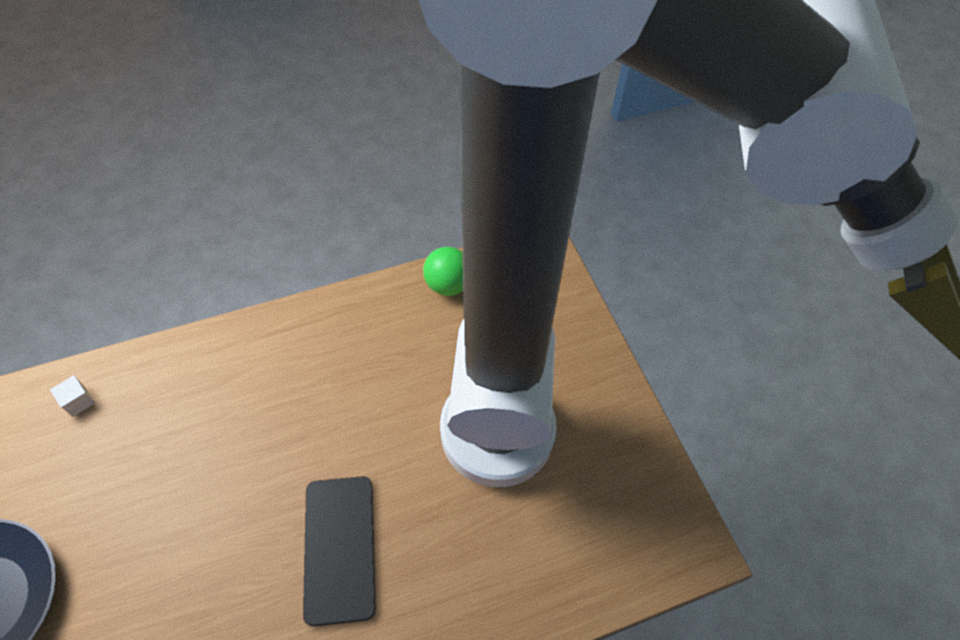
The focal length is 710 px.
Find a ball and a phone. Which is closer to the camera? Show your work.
Ball: pixel (444, 271), depth ≈ 93.6 cm
Phone: pixel (339, 552), depth ≈ 79.5 cm
Compare the depths: 79.5 < 93.6
Closer: phone
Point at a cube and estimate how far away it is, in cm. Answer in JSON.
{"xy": [72, 396], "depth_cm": 86.4}
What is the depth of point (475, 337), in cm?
62.4
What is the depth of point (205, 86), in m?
2.375
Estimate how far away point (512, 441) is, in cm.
74.9
